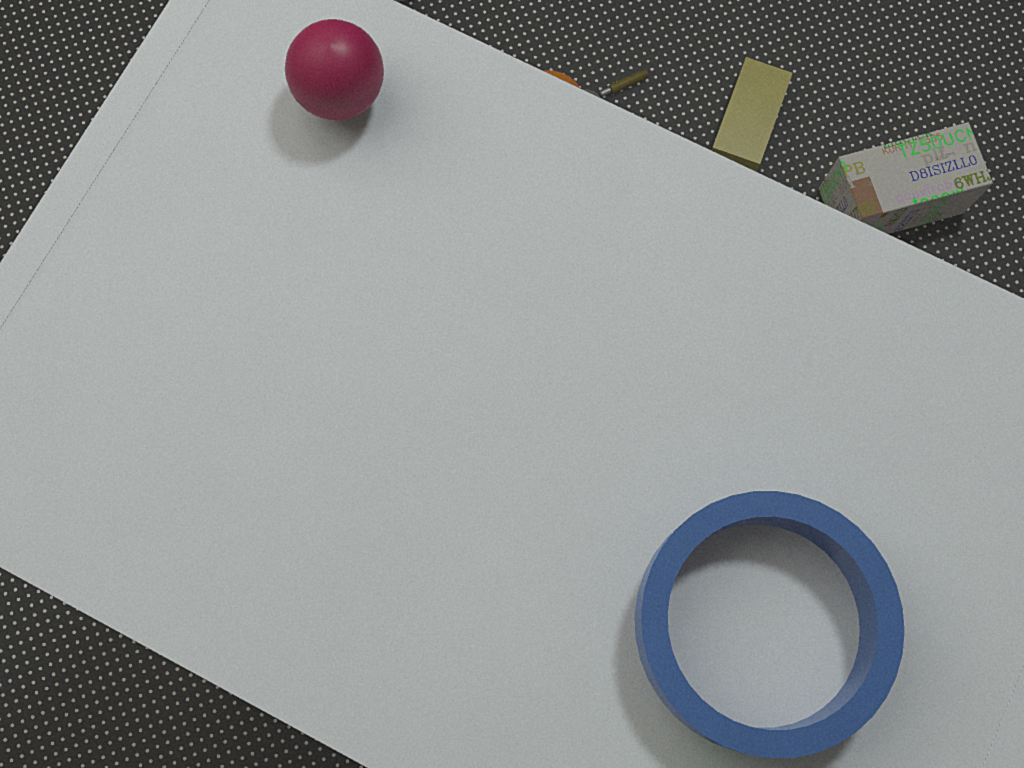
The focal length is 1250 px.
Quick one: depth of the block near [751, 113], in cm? 118.1
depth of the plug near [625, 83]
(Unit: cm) 120.9
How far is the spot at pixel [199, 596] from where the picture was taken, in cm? 47.6
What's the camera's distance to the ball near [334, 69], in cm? 48.5
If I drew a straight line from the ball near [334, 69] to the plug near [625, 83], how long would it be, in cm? 76.5
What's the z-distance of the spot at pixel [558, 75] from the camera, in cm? 115.5
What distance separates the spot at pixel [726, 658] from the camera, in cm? 47.1
